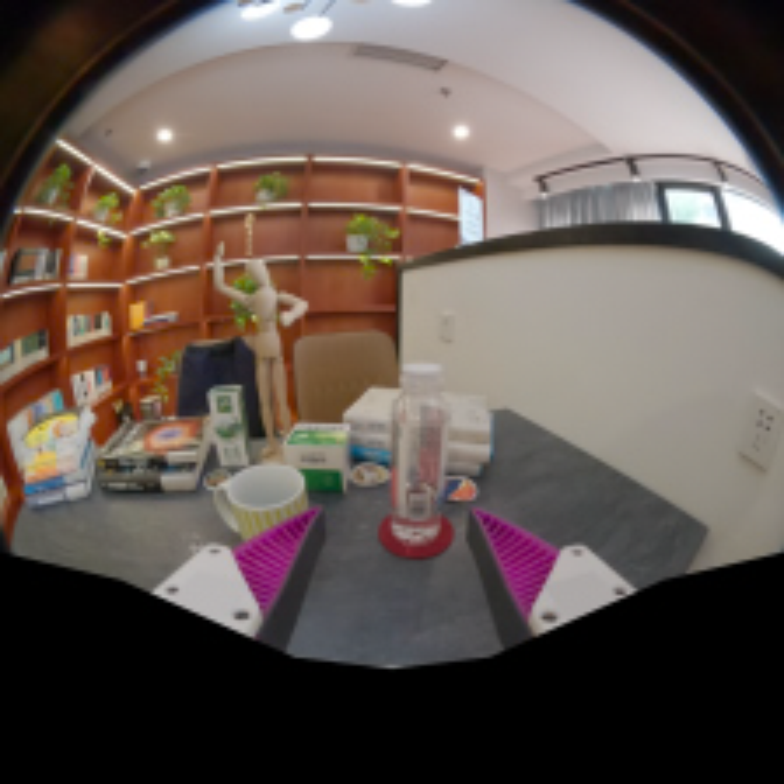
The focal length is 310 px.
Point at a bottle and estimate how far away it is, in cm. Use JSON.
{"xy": [421, 414], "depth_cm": 27.0}
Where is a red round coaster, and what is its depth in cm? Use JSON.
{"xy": [446, 537], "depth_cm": 31.3}
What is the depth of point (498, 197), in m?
2.305
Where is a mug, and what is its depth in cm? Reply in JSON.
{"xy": [253, 498], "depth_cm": 27.6}
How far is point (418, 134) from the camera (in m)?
1.718
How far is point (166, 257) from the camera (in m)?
1.724
